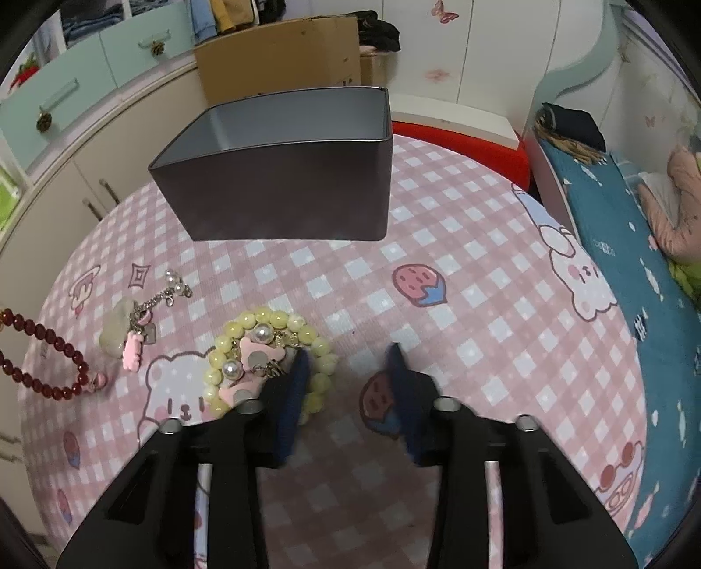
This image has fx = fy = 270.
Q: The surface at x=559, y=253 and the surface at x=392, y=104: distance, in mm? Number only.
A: 1161
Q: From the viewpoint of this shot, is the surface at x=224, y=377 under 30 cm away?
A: yes
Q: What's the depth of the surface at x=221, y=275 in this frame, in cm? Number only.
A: 15.8
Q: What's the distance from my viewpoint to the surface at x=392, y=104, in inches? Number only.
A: 38.9
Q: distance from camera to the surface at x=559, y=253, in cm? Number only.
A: 15.4
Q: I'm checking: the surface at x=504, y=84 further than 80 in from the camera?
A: no
